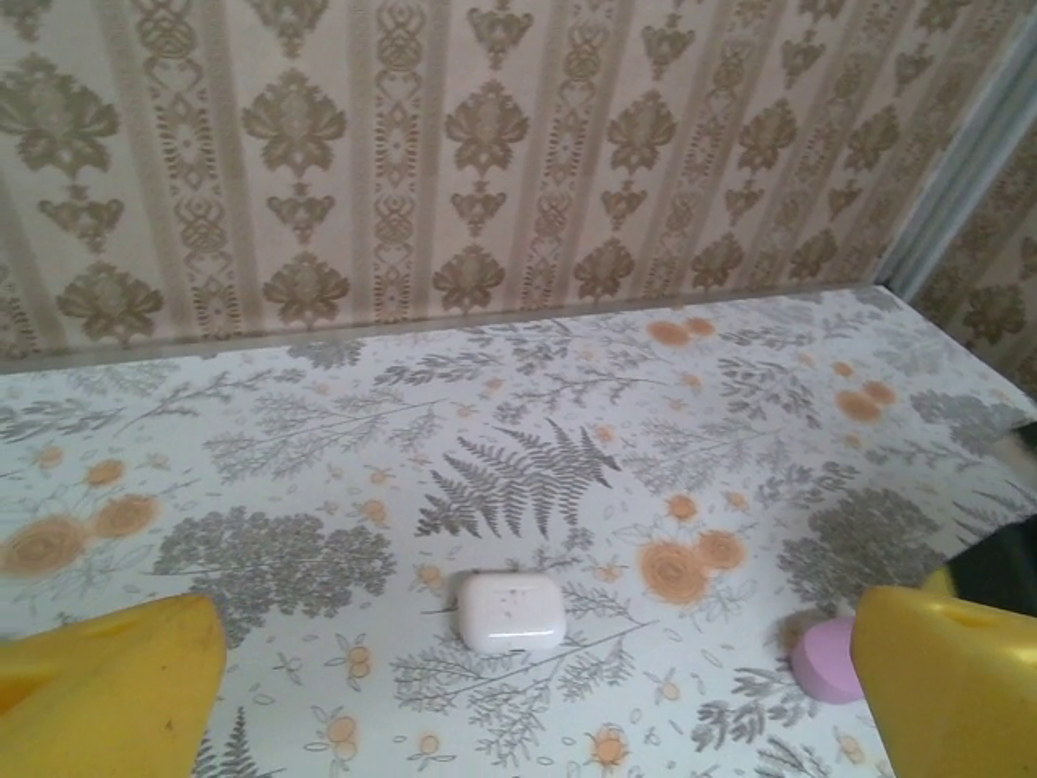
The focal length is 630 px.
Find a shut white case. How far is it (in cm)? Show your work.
Location: (511, 611)
Edges: (507, 571), (507, 652)
Apparent size = 652 − 571 = 81 px
Physical size ≈ 4.3 cm
Distance from the camera = focal length × physical size ÷ apparent size = 630 × 4.3 ÷ 81 = 33.4 cm
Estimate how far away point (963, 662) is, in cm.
7.0
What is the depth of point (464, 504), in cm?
41.6
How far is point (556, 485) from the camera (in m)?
0.441
